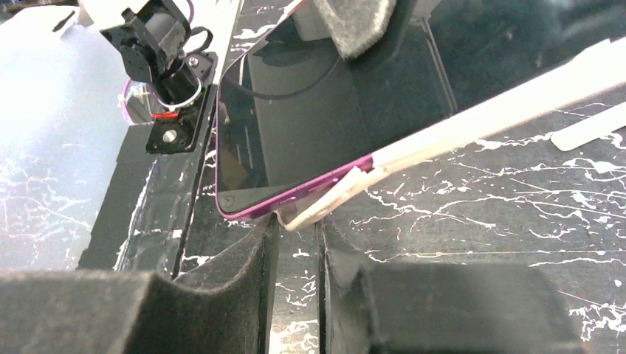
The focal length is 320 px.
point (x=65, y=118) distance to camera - 0.502 m
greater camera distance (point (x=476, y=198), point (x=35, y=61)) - Point (x=35, y=61)
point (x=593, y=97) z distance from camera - 0.370 m
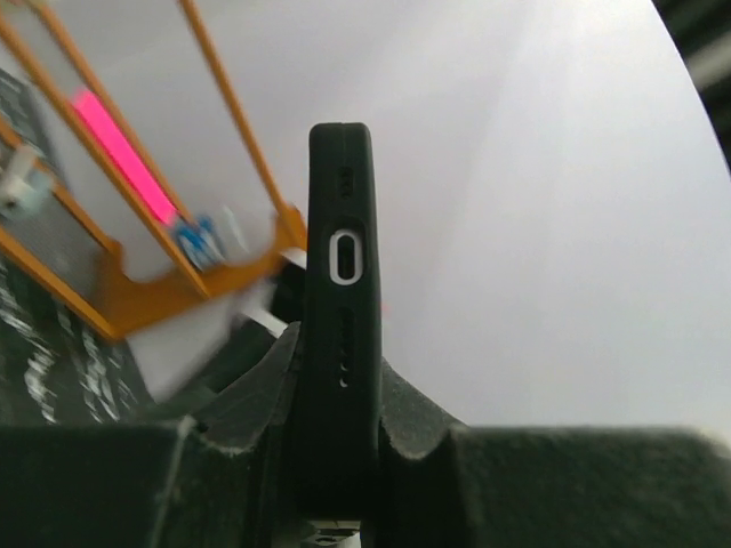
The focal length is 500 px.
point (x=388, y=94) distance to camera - 0.789 m
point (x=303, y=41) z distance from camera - 0.786 m
